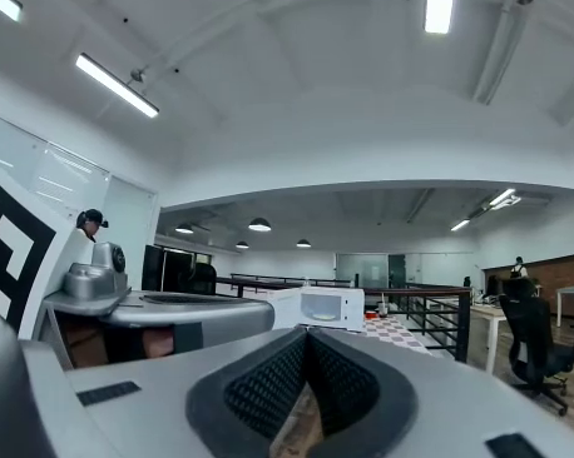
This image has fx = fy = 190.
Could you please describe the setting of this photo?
It is a bright, open indoor workspace with white walls, ceiling lights and dark railings.

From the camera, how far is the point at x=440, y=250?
That's 4.63 m.

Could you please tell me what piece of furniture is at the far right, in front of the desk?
A black office chair

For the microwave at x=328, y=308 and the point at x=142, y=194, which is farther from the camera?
My answer is the point at x=142, y=194.

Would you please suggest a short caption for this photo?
Wide-angle gripper view of an open office

